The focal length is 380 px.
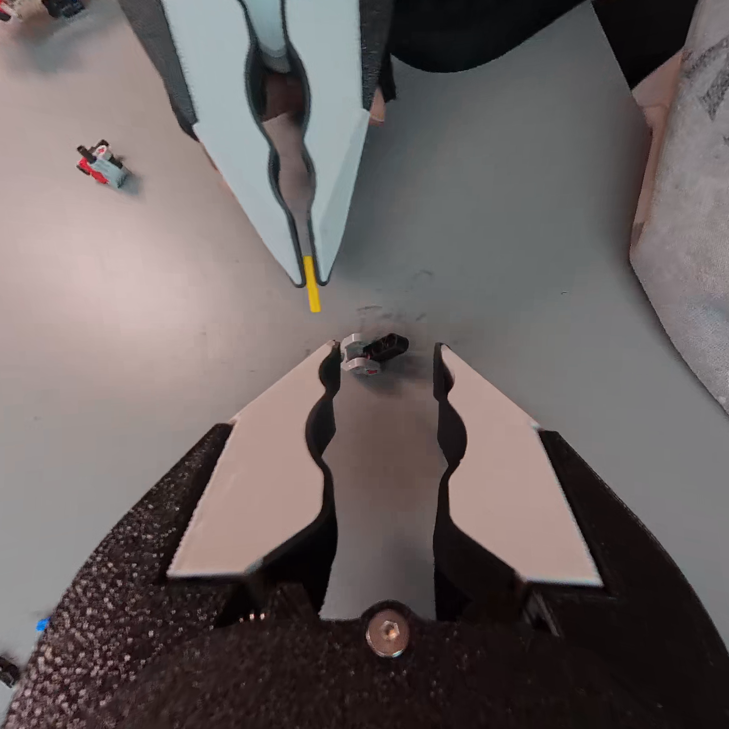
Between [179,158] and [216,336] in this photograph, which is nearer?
[216,336]

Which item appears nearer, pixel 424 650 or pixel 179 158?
pixel 424 650

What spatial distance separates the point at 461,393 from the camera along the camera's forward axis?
10.5 cm

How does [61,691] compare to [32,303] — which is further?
[32,303]

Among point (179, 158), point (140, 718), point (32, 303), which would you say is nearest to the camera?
point (140, 718)

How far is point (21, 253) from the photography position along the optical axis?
0.819 feet

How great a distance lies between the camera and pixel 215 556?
0.07 meters

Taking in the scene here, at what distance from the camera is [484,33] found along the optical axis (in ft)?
0.74

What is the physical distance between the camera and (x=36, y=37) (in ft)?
1.09

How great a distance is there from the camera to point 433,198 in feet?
0.69

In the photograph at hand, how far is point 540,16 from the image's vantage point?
9.10 inches

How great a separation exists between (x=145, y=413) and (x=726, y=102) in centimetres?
27.6

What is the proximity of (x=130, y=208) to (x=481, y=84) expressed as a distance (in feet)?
0.73

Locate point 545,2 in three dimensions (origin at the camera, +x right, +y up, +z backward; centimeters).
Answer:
(10.7, 20.7, -22.8)

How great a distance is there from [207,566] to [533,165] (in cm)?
22.9

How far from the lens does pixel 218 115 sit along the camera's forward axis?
144 mm

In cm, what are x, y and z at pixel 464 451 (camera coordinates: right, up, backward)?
(2.5, -2.2, -9.0)

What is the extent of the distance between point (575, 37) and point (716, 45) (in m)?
0.11

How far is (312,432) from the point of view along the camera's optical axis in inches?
3.73

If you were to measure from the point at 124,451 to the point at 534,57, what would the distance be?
0.31 metres

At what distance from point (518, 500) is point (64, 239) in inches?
11.49

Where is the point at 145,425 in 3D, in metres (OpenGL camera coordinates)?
(-0.105, -0.032, -0.192)

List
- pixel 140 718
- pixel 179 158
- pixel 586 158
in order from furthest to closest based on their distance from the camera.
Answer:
1. pixel 179 158
2. pixel 586 158
3. pixel 140 718
